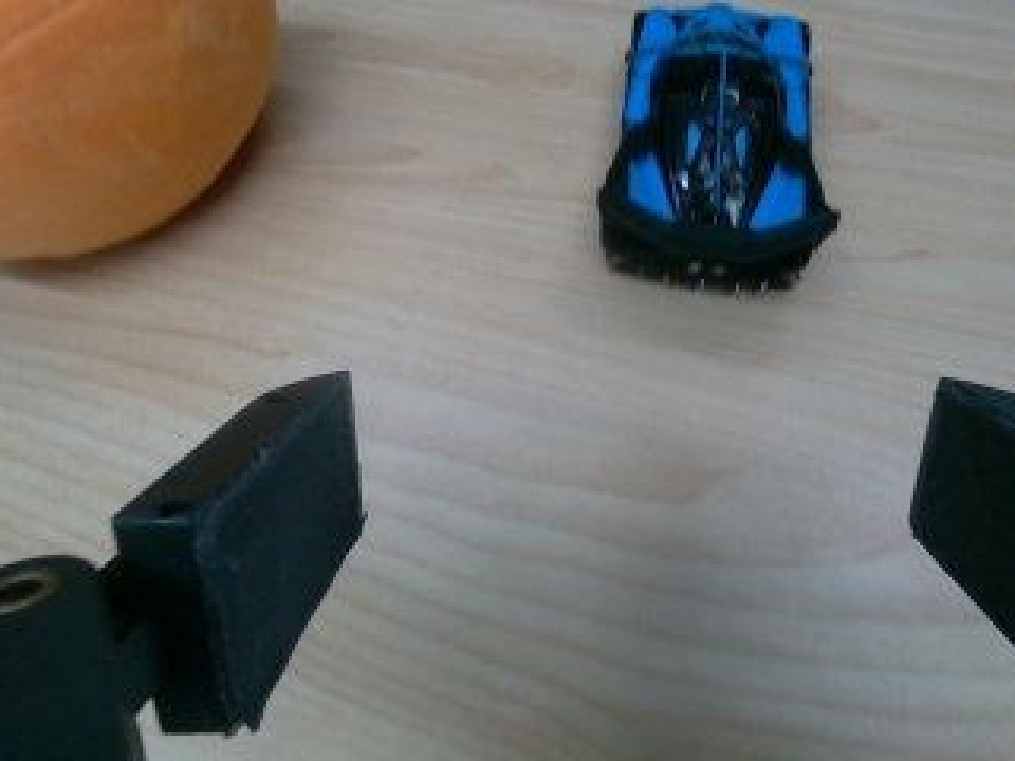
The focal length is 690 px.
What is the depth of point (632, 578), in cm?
17.1
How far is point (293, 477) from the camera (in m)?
0.08
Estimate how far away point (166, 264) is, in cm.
23.1
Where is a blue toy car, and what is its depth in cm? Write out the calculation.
Position in the image: (718, 144)
Edge pixels: (620, 145), (810, 145)
Size in the image = 810 - 620 = 190 px
True size: about 5.9 cm
Depth = focal length * true size / size in the image = 690 * 5.9 / 190 = 21.4 cm
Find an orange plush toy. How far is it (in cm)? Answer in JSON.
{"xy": [65, 109], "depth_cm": 17.6}
